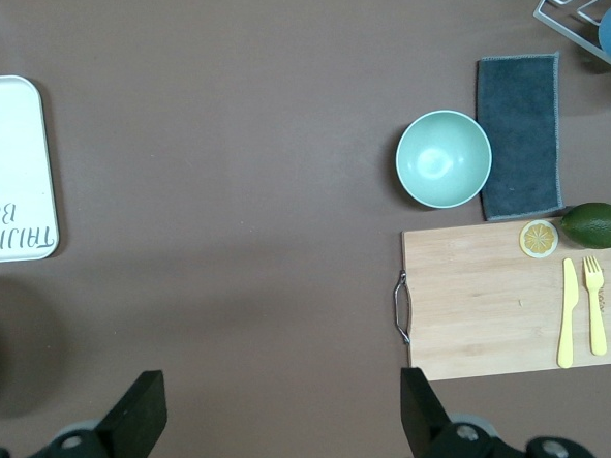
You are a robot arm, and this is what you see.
- more distant of the avocado at (x=594, y=225) / the spot at pixel (x=365, y=398): The spot at pixel (x=365, y=398).
- depth at the yellow knife at (x=568, y=315): 60.6 cm.
- est. distance the cutting board at (x=493, y=300) to the avocado at (x=594, y=225): 17.1 cm.
- depth reading for the dark cloth at (x=519, y=134): 59.1 cm.
- camera-to-cutting board at (x=493, y=300) distance: 60.5 cm.
- the green bowl at (x=445, y=158) distance to camera: 58.3 cm.
- depth reading for the spot at pixel (x=223, y=82): 58.4 cm.
- distance from camera to the spot at pixel (x=304, y=206): 60.1 cm.
